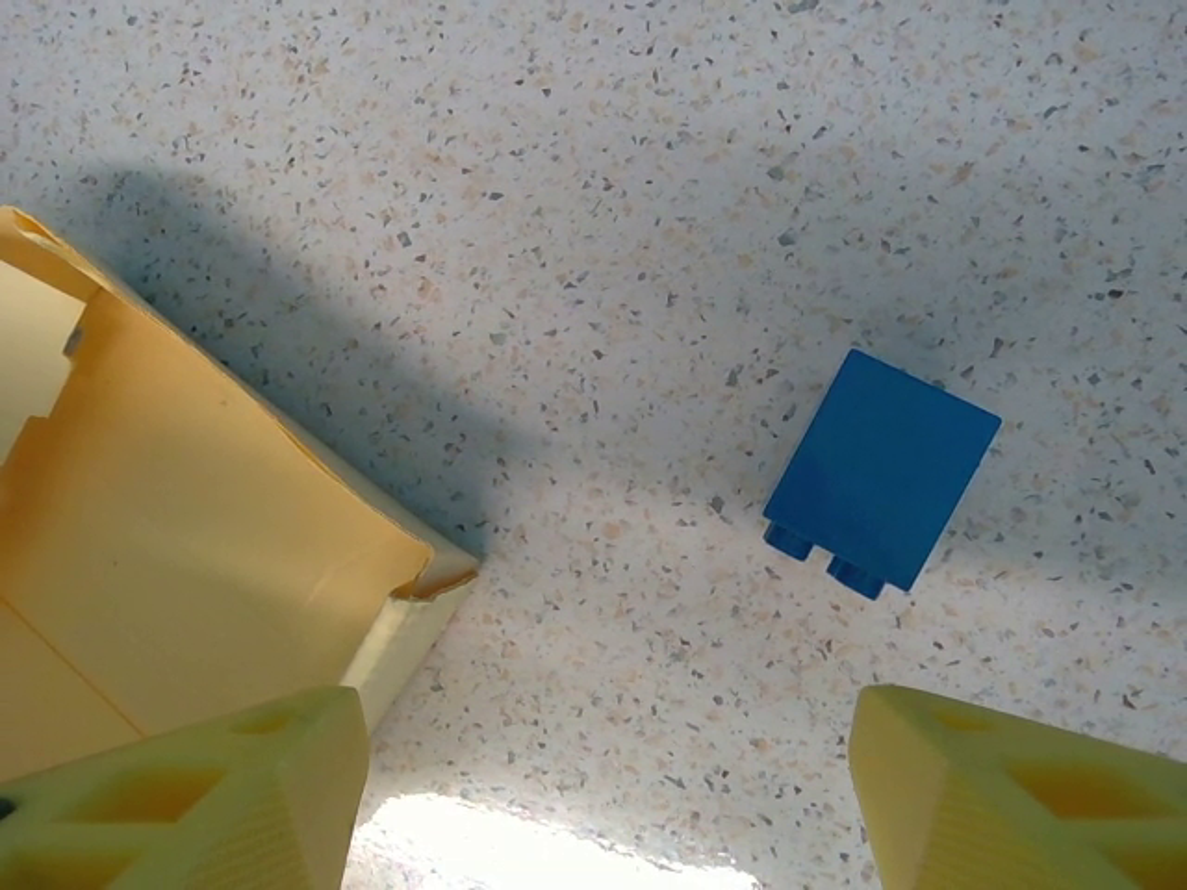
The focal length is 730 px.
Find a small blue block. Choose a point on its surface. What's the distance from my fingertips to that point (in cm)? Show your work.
Where the fingertips would meet: at (607, 722), depth: about 9.3 cm
Small blue block: at (893, 449), depth: about 14.2 cm
Forward = object depth - fingertip depth = 14.2 - 9.3 = 4.9 cm
Right of the fingertips: about 5.7 cm
Down from the fingertips: about -3.5 cm
Total distance = sqrt(forward^2 + right^2 + down^2) = sqrt(4.9^2 + 5.7^2 + (-3.5)^2) = 8.3 cm
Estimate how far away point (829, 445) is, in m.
0.14
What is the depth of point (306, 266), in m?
0.21
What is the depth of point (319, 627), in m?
0.20
